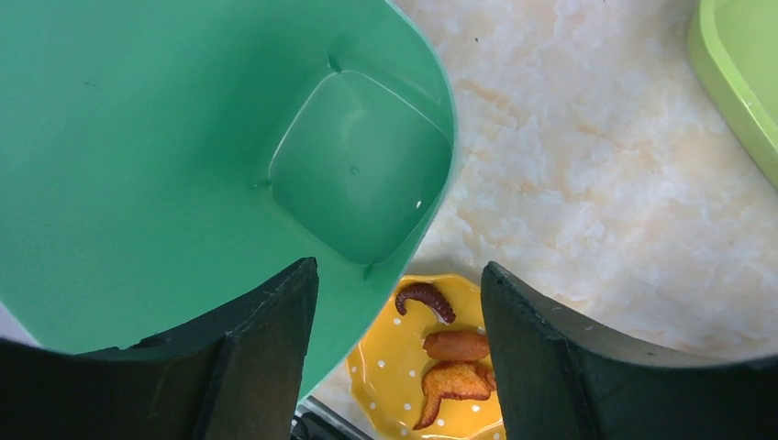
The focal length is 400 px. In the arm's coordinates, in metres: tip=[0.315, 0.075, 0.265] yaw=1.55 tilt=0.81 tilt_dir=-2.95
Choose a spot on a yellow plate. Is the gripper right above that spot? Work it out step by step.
Yellow plate: at (387, 362)
Going straight down, the gripper lands at: (449, 220)
Error right in the image ≈ -0.061 m
Error up in the image ≈ -0.150 m
Image right, in the arm's axes = (cos(yaw), sin(yaw)) = (cos(1.55), sin(1.55)) = (0.021, 1.000)
Image up, in the arm's axes = (-sin(yaw), cos(yaw)) = (-1.000, 0.021)
Move = error right × image right + error up × image up = -0.061 × (0.021, 1.000) + (-0.150) × (-1.000, 0.021) = (0.149, -0.064) m
New position = tip + move = (0.315, 0.075) + (0.149, -0.064) = (0.464, 0.011) m
Length of the move = √(0.149² + (-0.064)²) = 0.162 m
Lined up (within 0.02 m)? 0.162 ≥ 0.02, so no
